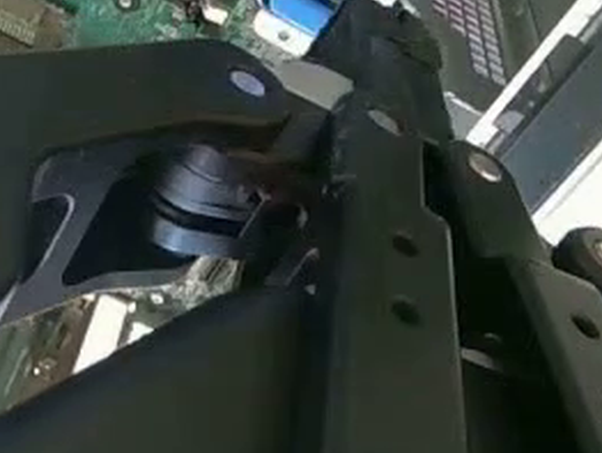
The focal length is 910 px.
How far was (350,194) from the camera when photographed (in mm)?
100

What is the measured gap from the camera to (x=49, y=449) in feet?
0.223

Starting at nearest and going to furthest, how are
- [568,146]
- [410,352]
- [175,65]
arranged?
[410,352] → [175,65] → [568,146]

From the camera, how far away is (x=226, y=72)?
0.383ft

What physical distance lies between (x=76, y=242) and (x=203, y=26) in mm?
290

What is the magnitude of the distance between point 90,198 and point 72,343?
0.380 metres

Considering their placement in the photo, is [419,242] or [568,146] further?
[568,146]

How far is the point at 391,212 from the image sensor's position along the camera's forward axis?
0.333ft

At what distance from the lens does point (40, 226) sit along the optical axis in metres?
0.098

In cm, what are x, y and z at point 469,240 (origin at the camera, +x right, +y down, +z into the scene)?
(2.1, 0.2, 11.6)

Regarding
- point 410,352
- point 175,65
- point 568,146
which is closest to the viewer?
point 410,352

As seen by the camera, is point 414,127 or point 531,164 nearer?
point 414,127

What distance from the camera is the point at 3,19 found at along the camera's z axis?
398mm

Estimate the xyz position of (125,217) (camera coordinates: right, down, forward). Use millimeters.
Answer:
(-21, -1, 112)

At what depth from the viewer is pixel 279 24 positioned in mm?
234

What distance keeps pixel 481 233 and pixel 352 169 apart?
2.1 centimetres

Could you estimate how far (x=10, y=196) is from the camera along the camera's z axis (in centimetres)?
8.2

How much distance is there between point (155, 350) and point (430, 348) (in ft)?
0.082

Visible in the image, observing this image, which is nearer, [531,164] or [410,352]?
[410,352]

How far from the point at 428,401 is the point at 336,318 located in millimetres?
11

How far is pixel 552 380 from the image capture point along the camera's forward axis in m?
0.092

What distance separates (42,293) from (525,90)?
0.157 metres

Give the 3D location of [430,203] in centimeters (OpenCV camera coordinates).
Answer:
(1.8, -0.3, 12.6)
